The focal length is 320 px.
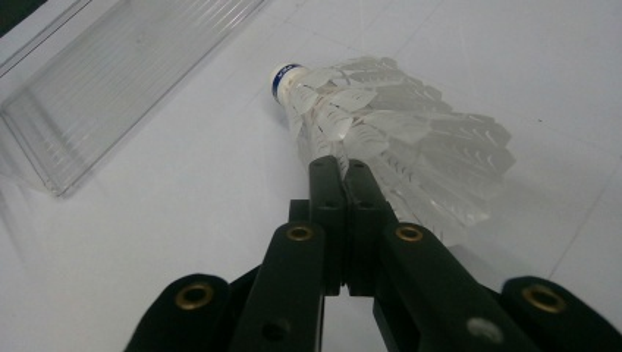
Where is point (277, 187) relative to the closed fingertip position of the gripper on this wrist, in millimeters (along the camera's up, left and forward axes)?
(0, 27, 62)

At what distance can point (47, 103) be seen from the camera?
0.268 m

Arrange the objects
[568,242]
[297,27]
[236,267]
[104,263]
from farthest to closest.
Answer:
[297,27]
[104,263]
[236,267]
[568,242]

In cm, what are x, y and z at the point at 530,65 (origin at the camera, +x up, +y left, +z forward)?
(5.8, -11.5, 16.6)

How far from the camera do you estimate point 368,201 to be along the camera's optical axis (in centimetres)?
8.0

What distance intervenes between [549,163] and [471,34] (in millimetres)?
89

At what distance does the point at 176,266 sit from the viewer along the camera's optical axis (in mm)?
170

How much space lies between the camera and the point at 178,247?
6.88 inches

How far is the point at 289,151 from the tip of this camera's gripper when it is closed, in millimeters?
76

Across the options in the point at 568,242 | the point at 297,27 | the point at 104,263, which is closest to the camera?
the point at 568,242

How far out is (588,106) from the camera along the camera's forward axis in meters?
0.149

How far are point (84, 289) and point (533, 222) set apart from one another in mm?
231

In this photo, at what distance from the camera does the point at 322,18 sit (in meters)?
0.224

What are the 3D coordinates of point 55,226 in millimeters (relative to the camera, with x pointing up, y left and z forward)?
(-33, 167, 206)

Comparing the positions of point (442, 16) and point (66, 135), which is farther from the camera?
point (66, 135)

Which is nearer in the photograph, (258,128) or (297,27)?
(258,128)

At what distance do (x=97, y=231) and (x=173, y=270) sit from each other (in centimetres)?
6.6

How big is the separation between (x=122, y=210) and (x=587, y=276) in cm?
23.6

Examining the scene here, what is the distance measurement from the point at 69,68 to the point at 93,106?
0.070m

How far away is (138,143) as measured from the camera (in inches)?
8.60

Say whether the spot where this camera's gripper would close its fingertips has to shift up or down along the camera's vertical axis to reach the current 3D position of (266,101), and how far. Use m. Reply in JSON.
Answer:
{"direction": "up", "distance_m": 0.054}

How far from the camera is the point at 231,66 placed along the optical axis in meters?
0.227

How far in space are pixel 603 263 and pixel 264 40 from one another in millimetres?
224

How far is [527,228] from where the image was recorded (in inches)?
5.27

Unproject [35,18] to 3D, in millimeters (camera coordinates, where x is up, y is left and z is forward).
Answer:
(171, 298, 345)

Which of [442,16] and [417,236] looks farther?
[442,16]

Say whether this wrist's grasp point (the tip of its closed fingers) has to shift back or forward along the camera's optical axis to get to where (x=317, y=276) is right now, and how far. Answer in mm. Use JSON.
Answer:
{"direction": "back", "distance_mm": 53}
